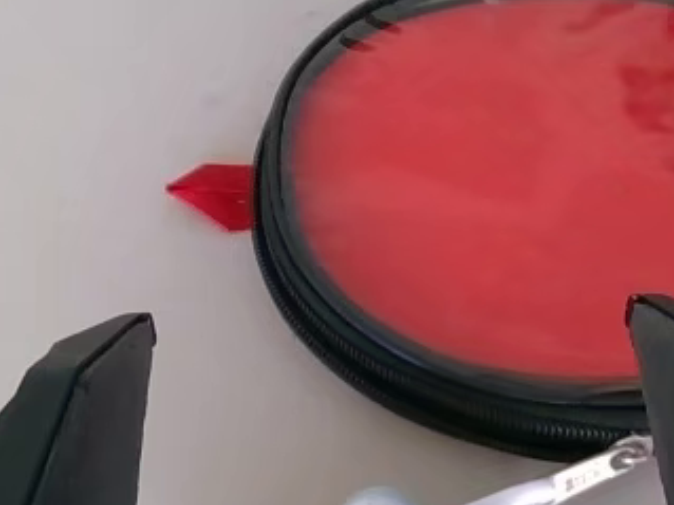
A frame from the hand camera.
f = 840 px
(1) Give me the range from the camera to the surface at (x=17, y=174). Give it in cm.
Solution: 29.1cm
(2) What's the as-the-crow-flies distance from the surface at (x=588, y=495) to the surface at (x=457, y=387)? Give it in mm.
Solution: 45mm
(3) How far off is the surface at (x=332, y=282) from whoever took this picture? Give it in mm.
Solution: 237mm
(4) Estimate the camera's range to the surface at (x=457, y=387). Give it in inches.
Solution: 8.5in
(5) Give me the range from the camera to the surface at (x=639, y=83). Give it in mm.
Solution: 276mm
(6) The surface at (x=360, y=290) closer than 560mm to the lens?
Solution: yes
